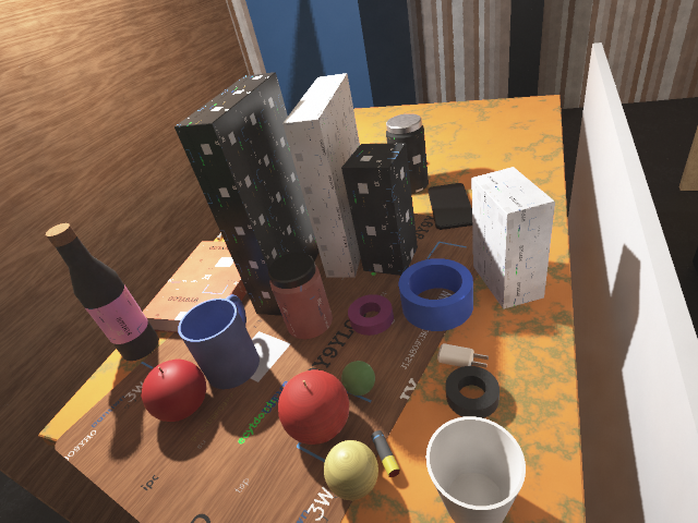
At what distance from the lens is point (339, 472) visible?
43.5cm

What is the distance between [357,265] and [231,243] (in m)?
0.23

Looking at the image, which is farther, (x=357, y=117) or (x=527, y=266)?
(x=357, y=117)

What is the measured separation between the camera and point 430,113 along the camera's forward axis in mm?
1262

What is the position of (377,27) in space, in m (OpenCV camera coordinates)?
(0.147, -1.190, 2.236)

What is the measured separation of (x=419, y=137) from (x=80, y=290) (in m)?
0.63

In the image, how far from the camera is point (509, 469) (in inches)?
16.19

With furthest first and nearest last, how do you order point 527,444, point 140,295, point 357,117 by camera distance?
point 357,117 → point 140,295 → point 527,444

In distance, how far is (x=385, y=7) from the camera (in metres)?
2.33

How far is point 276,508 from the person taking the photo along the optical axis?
18.51 inches

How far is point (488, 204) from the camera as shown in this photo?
1.913ft

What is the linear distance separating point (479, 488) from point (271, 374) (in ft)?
1.00

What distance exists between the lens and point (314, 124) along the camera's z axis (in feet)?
1.93

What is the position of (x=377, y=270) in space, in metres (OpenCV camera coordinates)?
(0.049, 0.016, 0.743)

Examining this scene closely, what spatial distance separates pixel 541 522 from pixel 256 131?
558 millimetres

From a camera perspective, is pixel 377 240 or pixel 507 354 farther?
pixel 377 240

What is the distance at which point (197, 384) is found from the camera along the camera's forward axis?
0.56 metres
